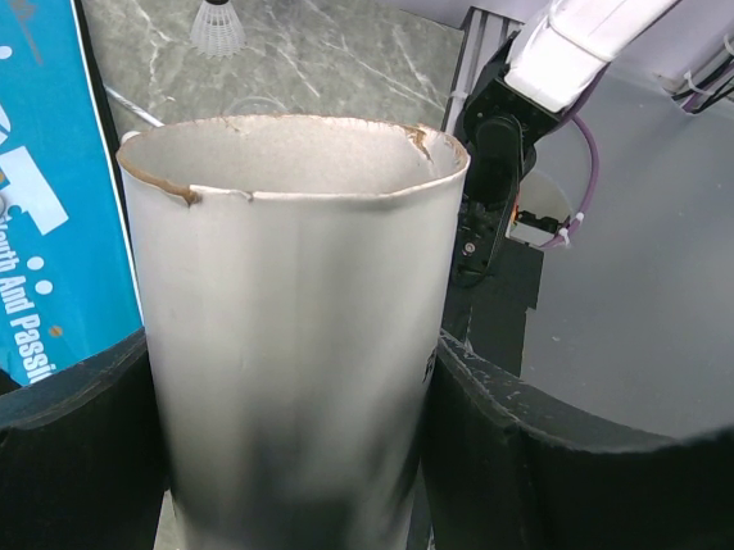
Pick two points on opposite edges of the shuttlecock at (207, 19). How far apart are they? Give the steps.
Actual span ≈ 4.7 cm
Edges: (194, 25), (232, 9)
Apparent span = √((232 - 194)² + (25 - 9)²) = 41 px
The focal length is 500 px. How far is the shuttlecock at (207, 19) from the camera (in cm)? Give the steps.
Distance from the camera = focal length × actual span / apparent span = 500 × 4.7 / 41 = 57.3 cm
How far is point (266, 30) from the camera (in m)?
0.583
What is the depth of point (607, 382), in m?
0.443
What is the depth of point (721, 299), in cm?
50.5
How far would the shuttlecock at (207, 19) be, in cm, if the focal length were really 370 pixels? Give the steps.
Distance from the camera = focal length × actual span / apparent span = 370 × 4.7 / 41 = 42.4 cm
